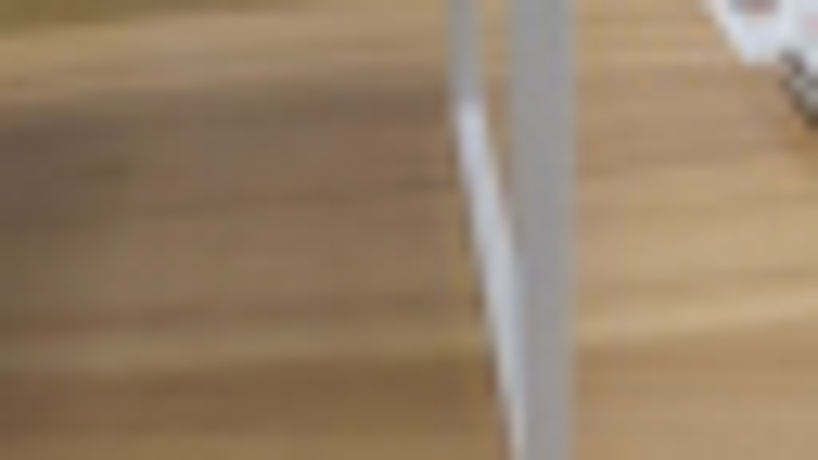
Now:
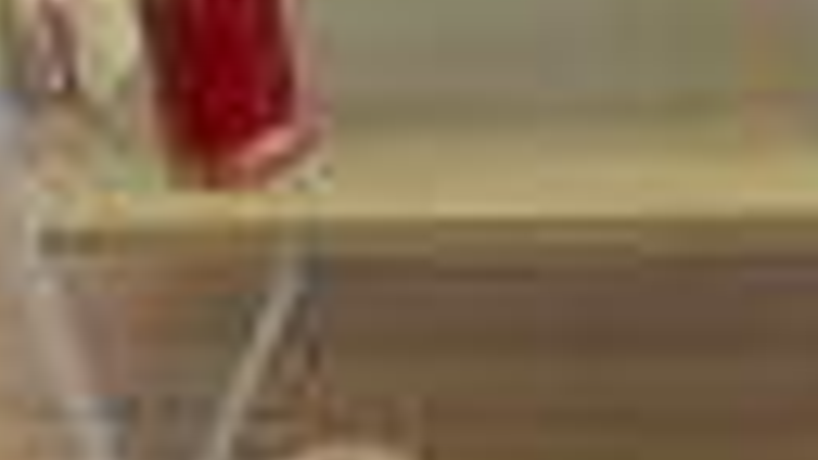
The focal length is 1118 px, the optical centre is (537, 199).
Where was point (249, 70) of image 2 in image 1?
out of view
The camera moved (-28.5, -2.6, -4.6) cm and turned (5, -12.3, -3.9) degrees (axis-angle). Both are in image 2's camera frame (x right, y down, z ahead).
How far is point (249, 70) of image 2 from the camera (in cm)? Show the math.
Match in image 1: out of view, so can't triangulate
Depth by eye ≈ 27.8 cm
